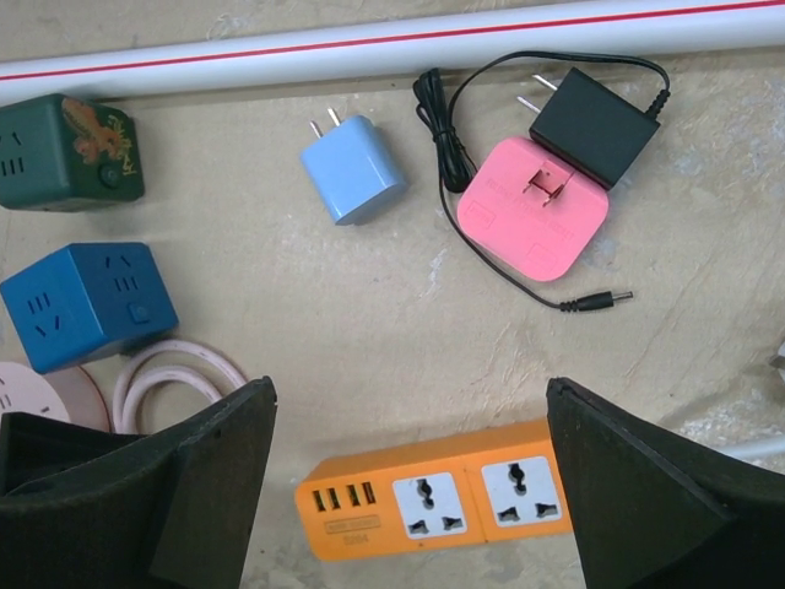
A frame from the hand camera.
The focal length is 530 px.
To separate the orange power strip from the blue cube plug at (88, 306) by inserting the gripper between them, on which side of the orange power strip does it enter in the image, left or right?
=> left
A vertical line starts at the photo's centre and slides sideways. To cross the blue cube plug before reaching a side edge, which way should it slide, right or left?
=> left
In a y-up frame laid over the photo, is the y component of the offset vector from the orange power strip toward the blue cube plug positive or negative?
=> positive
